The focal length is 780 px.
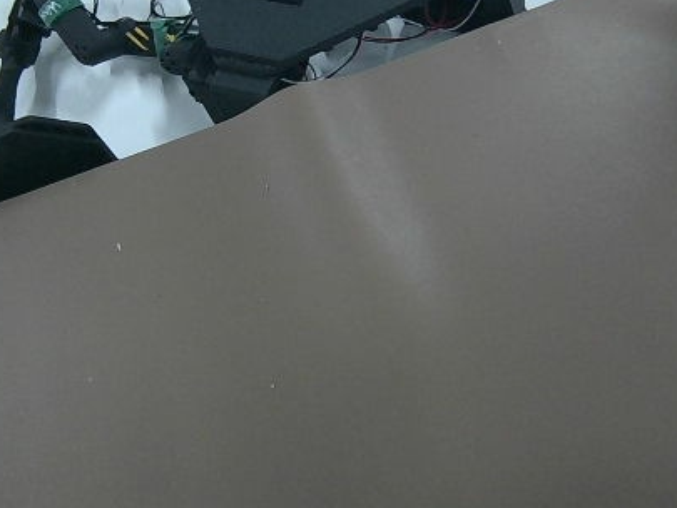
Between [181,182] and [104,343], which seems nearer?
[104,343]

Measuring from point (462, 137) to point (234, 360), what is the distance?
214mm

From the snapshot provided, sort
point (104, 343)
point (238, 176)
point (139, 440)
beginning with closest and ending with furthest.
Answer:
point (139, 440), point (104, 343), point (238, 176)

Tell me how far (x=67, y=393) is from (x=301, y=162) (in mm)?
220

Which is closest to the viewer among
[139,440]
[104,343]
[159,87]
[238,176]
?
[139,440]

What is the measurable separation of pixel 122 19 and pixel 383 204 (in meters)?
0.379

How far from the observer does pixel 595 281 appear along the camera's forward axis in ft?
1.547

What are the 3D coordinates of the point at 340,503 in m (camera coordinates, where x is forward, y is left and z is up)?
(0.447, -0.001, -0.140)

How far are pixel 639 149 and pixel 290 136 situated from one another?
237mm

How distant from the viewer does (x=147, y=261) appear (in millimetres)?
541

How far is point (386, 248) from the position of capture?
0.509 metres

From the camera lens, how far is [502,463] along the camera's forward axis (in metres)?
0.439

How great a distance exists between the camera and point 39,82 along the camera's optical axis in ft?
2.574

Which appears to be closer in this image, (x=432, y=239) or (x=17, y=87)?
(x=432, y=239)

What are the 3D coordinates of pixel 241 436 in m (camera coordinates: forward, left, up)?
(0.475, 0.058, -0.110)

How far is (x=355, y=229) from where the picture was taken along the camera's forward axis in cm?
51.9

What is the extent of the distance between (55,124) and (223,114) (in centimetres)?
13.2

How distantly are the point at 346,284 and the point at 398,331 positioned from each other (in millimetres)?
47

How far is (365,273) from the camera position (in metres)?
0.504

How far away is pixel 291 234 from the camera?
0.527 meters

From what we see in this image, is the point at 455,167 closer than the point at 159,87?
Yes

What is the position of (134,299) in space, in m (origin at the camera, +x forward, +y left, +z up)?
(0.530, 0.139, -0.031)

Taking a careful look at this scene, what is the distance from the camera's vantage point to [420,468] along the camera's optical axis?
0.447 meters
